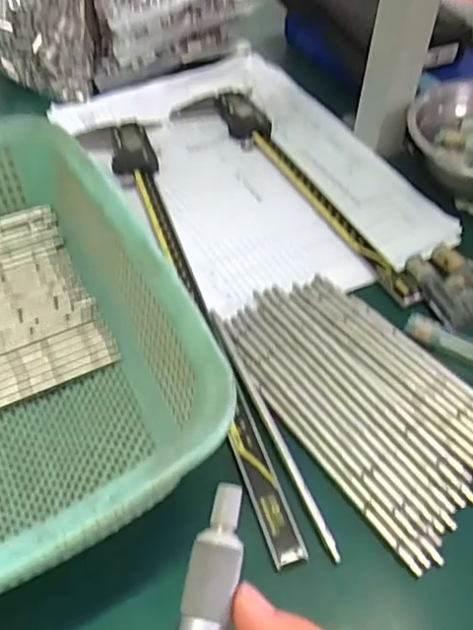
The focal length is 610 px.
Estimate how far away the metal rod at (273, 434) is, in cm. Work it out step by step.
Opposite edges: (212, 309), (340, 562)
Physical span ≈ 15.6 cm
Span in pixels = √((340 − 212)² + (562 − 309)²) = 284 px
Depth = focal length × physical span ÷ span in pixels = 610 × 15.6 ÷ 284 = 33.5 cm
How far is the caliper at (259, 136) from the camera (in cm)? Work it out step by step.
Opposite edges: (218, 94), (422, 301)
Physical span ≈ 22.5 cm
Span in pixels = √((422 − 218)² + (301 − 94)²) = 291 px
Depth = focal length × physical span ÷ span in pixels = 610 × 22.5 ÷ 291 = 47.2 cm
